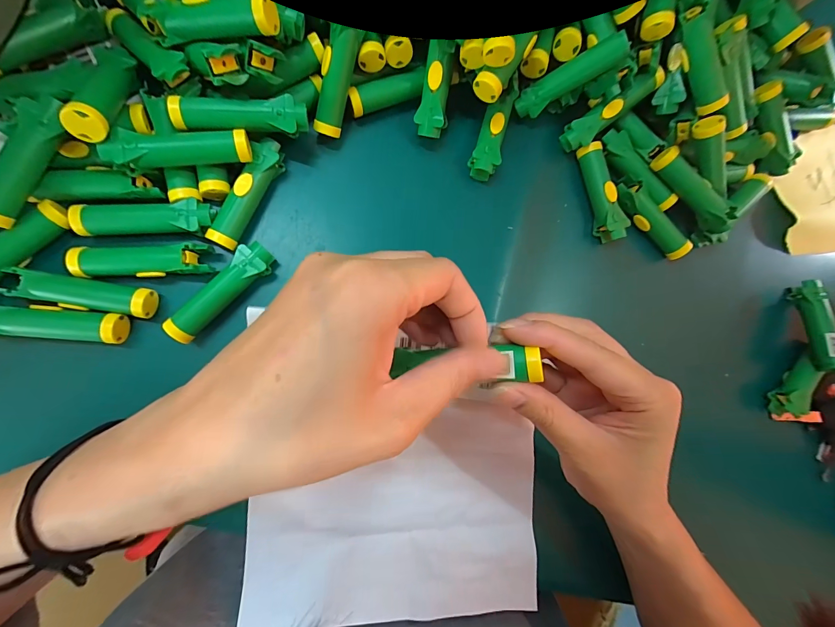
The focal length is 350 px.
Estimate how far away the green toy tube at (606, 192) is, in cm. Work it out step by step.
Endpoints: (581, 147), (615, 240)
True span ≈ 8.3 cm
Span in pixels = √((615 - 581)² + (240 - 147)²) = 99 px
Depth = focal length × true span / span in pixels = 350 × 8.3 / 99 = 29.3 cm
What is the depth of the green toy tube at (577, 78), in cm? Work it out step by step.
Endpoints: (516, 111), (629, 43)
True span ≈ 9.7 cm
Span in pixels = √((629 - 516)² + (111 - 43)²) = 132 px
Depth = focal length × true span / span in pixels = 350 × 9.7 / 132 = 25.7 cm
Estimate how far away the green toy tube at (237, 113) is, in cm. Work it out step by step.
Endpoints: (169, 114), (306, 114)
True span ≈ 9.0 cm
Span in pixels = 306 - 169 = 137 px
Depth = focal length × true span / span in pixels = 350 × 9.0 / 137 = 23.0 cm
